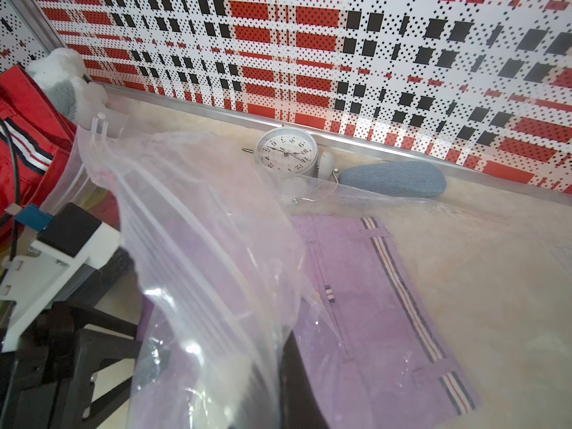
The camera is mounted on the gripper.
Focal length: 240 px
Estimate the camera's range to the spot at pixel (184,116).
0.564 metres

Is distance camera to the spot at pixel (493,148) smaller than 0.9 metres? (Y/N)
Y

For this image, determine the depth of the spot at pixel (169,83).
0.550 metres

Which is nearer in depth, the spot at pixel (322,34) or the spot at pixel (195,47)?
the spot at pixel (322,34)

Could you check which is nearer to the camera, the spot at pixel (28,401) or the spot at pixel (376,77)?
the spot at pixel (28,401)

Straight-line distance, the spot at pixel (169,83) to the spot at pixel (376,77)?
0.456 metres

